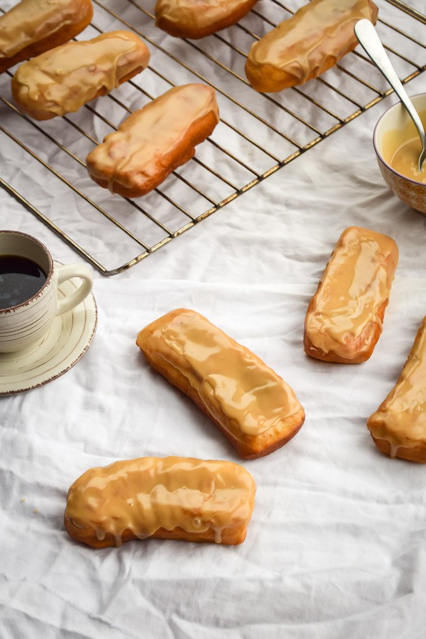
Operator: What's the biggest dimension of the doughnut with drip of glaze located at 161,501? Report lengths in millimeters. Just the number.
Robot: 127
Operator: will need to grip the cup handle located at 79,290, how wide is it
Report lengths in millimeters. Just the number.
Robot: 25
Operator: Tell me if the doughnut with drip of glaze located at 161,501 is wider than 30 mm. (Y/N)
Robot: Y
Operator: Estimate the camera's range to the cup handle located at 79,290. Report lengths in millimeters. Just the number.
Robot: 901
